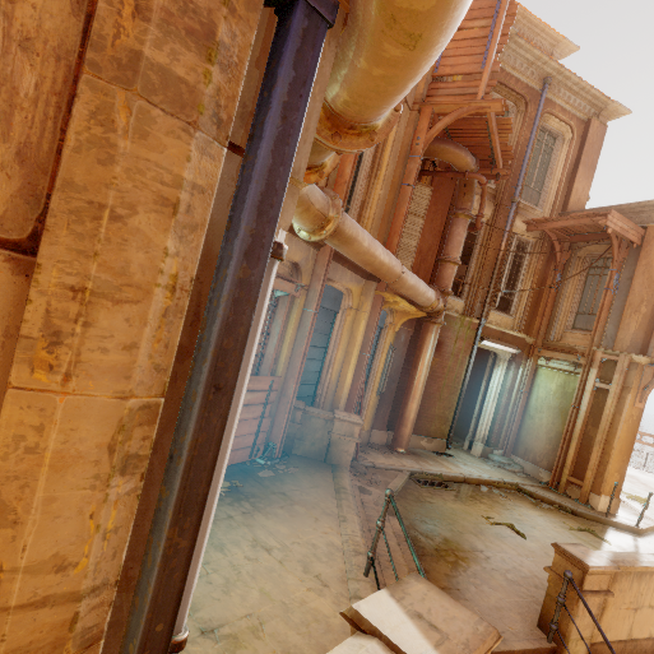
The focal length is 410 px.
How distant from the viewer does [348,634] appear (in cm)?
357

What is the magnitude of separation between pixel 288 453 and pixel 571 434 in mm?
9548

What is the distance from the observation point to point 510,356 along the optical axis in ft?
47.1

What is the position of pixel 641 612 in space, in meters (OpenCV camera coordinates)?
(4.58, 4.17, 5.89)

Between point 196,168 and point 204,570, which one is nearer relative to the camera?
point 196,168

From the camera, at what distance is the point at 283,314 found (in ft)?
22.6

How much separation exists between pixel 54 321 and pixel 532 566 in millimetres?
8920

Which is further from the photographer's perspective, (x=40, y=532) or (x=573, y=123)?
(x=573, y=123)

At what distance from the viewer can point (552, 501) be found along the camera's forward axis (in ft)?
37.3

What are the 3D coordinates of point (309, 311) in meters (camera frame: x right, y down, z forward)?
(-0.32, -0.27, 7.33)

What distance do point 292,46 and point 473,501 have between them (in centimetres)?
1086

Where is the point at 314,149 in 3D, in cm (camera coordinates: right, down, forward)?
(-9, -122, 286)

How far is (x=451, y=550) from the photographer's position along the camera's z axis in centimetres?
718

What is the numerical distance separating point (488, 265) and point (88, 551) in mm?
14089

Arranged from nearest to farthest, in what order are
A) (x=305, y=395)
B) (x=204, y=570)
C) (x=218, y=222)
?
(x=218, y=222) → (x=204, y=570) → (x=305, y=395)

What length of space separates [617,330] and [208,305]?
47.6 feet

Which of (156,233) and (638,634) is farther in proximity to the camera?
(638,634)

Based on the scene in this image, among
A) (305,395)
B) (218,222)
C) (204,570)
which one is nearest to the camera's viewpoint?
(218,222)

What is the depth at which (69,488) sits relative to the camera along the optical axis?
0.97 m

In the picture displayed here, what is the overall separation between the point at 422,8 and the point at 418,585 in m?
2.91

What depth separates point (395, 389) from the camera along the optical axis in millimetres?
12530

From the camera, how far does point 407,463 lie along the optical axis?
441 inches

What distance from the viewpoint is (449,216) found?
12394mm
